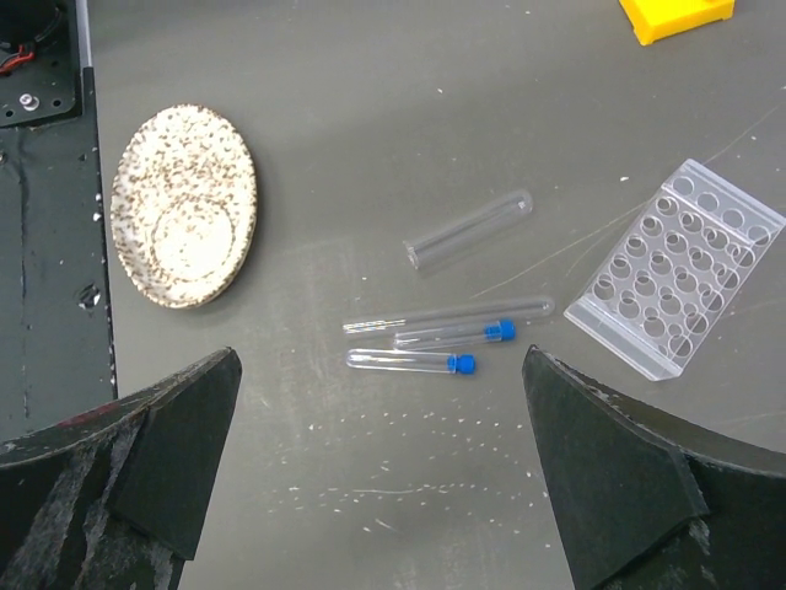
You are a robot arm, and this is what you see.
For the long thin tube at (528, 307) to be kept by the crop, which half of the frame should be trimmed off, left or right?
left
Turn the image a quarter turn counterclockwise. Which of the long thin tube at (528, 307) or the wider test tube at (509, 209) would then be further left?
the wider test tube
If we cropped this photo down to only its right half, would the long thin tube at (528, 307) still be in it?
yes
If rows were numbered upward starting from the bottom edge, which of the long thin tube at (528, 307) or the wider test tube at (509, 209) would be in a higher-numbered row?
the wider test tube
